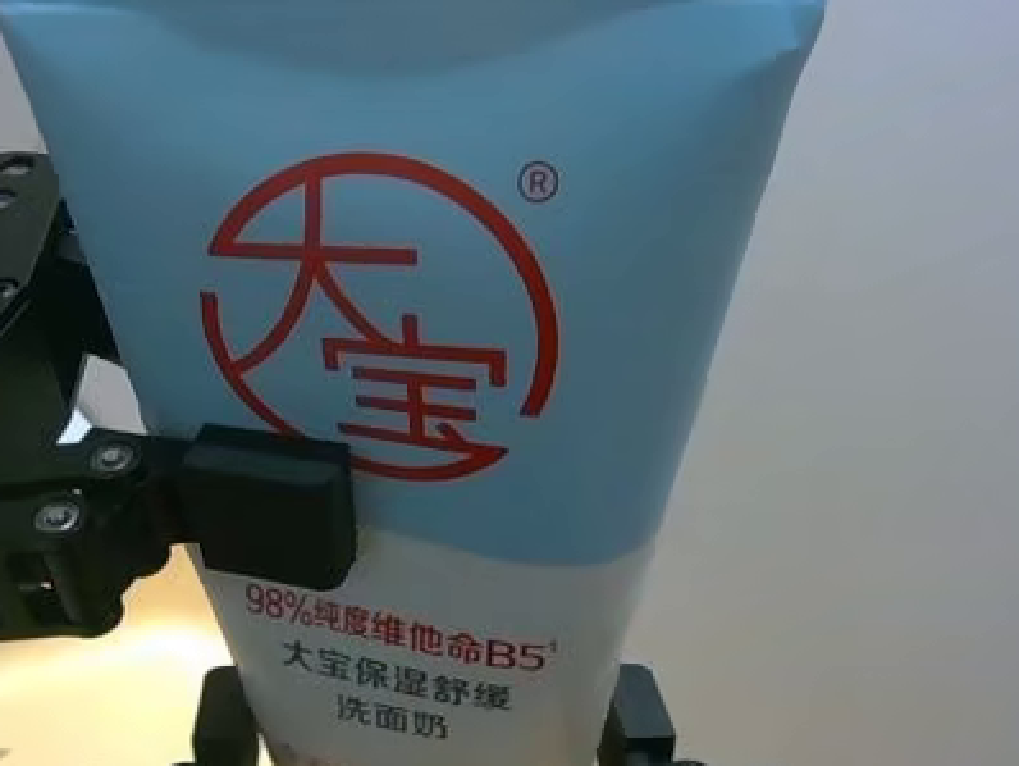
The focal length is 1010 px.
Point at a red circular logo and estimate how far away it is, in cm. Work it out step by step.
Position in the image: (436, 393)
Opposite edges: (217, 233), (553, 391)
Apparent span = √((553 − 217)² + (391 − 233)²) = 371 px
True span ≈ 3.7 cm
Depth = focal length × true span ÷ apparent span = 1010 × 3.7 ÷ 371 = 10.1 cm
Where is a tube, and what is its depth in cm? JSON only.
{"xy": [413, 193], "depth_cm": 9.3}
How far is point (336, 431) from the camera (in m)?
0.11
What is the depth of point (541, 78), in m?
0.09
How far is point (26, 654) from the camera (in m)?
0.53
